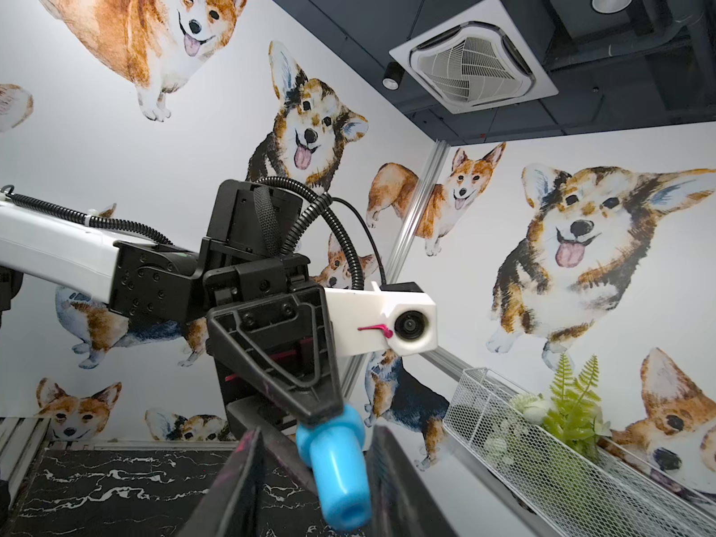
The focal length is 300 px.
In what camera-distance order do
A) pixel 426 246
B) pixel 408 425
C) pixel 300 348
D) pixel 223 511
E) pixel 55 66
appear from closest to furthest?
pixel 223 511
pixel 300 348
pixel 55 66
pixel 408 425
pixel 426 246

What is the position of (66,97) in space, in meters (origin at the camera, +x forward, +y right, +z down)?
(0.462, -0.507, -0.279)

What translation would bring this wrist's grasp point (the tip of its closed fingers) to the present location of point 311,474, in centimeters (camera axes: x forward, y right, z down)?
(2.4, -0.7, 2.5)

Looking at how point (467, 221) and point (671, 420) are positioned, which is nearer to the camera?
point (671, 420)

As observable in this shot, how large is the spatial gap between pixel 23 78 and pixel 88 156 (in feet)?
0.438

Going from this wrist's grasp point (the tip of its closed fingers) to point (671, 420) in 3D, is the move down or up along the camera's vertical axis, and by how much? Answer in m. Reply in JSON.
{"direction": "down", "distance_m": 0.151}

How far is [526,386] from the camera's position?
0.627 meters

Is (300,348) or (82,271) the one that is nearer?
(300,348)

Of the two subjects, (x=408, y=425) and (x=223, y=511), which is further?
(x=408, y=425)

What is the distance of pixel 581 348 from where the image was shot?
58.6cm

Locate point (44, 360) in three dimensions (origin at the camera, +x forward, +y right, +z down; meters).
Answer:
(0.531, -0.639, 0.174)

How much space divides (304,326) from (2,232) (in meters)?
0.289

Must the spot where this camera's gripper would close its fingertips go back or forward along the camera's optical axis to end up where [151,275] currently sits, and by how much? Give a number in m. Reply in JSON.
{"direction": "forward", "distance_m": 0.128}

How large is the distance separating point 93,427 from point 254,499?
839 mm

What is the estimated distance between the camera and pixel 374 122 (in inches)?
31.07

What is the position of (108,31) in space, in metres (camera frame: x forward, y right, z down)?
(0.478, -0.438, -0.390)

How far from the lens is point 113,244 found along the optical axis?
223 mm

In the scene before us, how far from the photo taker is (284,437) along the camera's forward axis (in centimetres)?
13.6

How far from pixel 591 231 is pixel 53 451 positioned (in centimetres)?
109.6

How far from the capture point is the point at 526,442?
1.619 ft

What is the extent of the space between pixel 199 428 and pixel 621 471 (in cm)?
83.3

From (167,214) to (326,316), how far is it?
0.572 m

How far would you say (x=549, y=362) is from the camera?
0.612m

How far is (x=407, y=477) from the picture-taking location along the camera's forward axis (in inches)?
2.90

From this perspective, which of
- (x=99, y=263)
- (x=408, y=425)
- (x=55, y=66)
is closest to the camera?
(x=99, y=263)

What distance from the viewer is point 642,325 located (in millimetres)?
538

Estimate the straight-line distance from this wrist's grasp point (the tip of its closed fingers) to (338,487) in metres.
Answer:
0.019
